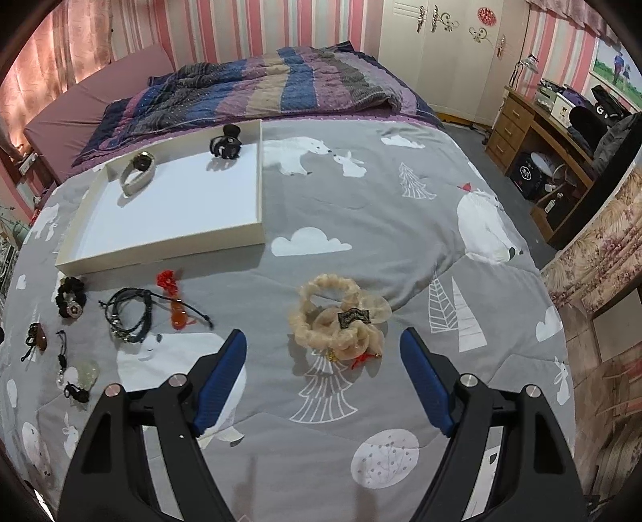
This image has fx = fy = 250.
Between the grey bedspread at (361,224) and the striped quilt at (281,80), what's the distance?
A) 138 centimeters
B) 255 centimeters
A

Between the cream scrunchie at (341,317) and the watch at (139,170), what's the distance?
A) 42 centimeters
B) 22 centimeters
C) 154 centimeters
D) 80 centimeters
A

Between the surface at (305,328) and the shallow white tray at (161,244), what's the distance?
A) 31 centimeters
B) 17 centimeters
B

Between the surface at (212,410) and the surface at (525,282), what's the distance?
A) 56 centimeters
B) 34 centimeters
B

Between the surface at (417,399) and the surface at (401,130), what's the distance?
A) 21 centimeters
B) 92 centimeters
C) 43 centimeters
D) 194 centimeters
C

